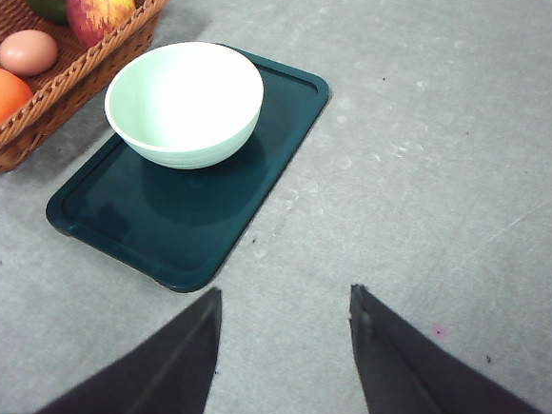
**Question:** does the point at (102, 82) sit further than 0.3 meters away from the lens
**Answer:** Yep.

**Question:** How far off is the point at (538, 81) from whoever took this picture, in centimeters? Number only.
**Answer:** 46.1

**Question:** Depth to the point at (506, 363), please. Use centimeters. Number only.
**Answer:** 30.7

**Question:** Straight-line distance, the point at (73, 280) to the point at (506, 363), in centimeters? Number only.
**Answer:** 33.0

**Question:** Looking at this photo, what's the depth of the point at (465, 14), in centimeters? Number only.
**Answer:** 52.6

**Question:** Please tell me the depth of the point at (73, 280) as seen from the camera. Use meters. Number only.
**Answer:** 0.346

